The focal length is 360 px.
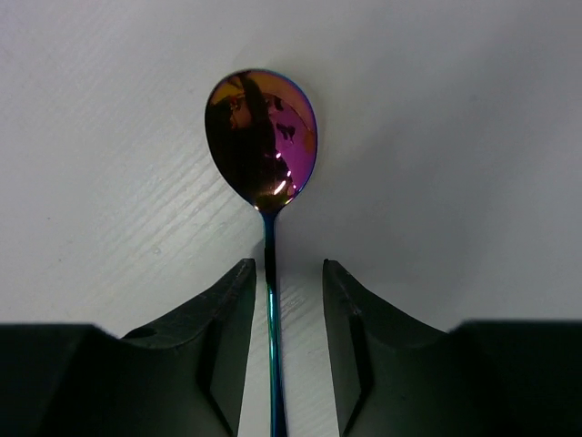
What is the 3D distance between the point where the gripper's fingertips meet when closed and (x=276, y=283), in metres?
0.014

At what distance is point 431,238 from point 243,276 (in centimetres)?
7.9

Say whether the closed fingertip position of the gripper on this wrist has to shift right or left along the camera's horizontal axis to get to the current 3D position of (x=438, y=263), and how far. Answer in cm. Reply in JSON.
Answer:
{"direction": "right", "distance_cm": 6.3}

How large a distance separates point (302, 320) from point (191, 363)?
10.5 cm

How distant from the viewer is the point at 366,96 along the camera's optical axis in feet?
0.448

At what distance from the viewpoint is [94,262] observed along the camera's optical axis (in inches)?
6.52

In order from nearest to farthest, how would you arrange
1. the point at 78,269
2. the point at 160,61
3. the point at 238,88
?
the point at 238,88, the point at 160,61, the point at 78,269

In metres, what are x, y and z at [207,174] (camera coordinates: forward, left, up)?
(0.150, 0.033, 0.018)

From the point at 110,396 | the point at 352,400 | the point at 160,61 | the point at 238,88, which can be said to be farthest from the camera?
the point at 160,61

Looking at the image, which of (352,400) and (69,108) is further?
(69,108)

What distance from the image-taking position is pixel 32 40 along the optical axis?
144 mm

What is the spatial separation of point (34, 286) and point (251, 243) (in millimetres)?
111

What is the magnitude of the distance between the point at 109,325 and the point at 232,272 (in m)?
0.090

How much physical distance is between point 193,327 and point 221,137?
0.070m

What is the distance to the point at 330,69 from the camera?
135mm

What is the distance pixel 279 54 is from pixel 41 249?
0.140m

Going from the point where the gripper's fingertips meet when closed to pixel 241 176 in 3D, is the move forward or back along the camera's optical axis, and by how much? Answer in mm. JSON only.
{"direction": "back", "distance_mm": 20}

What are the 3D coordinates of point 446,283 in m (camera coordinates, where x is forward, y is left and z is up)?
(0.151, -0.067, -0.028)

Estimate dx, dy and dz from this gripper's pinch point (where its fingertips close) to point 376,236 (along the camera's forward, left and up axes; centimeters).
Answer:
(0.0, -3.7, 1.3)

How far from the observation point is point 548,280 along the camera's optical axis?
0.147 meters

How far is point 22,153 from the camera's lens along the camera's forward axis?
0.156 metres

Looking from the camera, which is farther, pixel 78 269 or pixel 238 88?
pixel 78 269

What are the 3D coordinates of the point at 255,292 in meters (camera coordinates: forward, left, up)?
(0.161, 0.014, -0.034)

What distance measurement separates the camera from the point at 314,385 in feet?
0.556

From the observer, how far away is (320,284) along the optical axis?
157mm

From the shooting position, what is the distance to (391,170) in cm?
14.2
